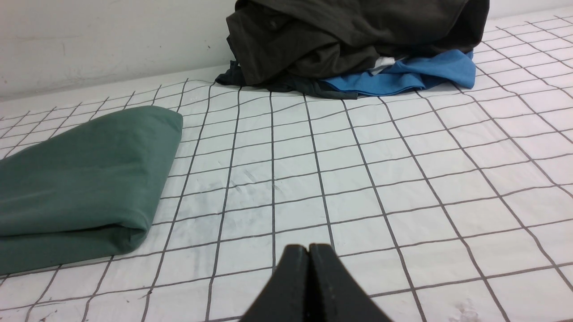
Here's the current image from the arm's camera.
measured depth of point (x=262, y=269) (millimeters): 321
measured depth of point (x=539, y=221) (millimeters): 310
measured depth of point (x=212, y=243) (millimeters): 354
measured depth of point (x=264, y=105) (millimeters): 563
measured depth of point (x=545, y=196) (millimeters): 331
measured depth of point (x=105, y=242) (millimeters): 353
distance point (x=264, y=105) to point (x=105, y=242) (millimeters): 286
